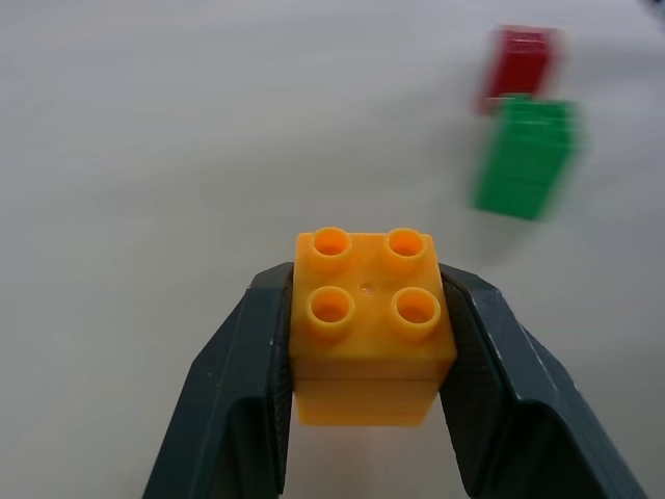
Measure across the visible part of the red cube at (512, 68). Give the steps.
Actual span ≈ 2.8 cm
Edge pixels: (493, 63), (545, 79)
Span in the image = √((545 - 493)² + (79 - 63)²) = 54 px
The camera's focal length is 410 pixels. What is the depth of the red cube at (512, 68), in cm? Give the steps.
Distance from the camera = focal length × actual span / span in the image = 410 × 2.8 / 54 = 21.3 cm
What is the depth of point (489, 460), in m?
0.065
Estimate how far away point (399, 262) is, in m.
0.085
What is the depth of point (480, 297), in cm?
7.5
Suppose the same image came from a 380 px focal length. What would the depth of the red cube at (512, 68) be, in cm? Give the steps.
Distance from the camera = focal length × actual span / span in the image = 380 × 2.8 / 54 = 19.7 cm
